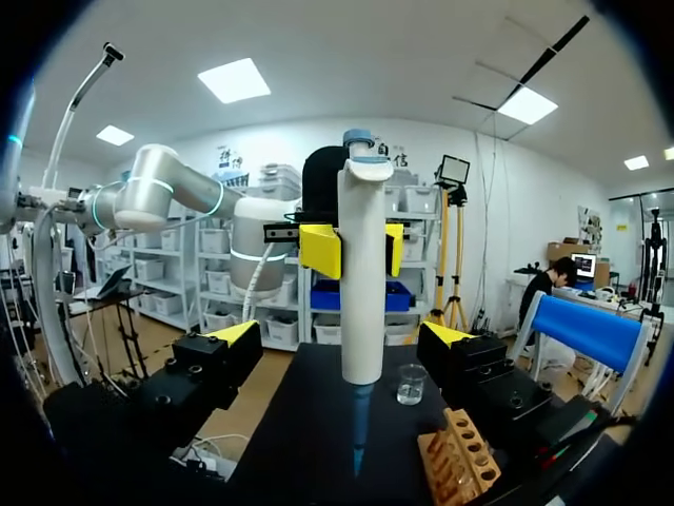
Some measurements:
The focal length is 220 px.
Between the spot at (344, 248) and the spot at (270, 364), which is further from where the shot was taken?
the spot at (270, 364)
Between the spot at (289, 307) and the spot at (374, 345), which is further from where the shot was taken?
the spot at (289, 307)
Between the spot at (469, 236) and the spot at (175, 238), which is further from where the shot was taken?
the spot at (469, 236)
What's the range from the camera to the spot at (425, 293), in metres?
roughly 2.19m
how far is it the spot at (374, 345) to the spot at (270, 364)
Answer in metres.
roughly 2.02m
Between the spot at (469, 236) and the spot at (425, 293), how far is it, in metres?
roughly 0.86m
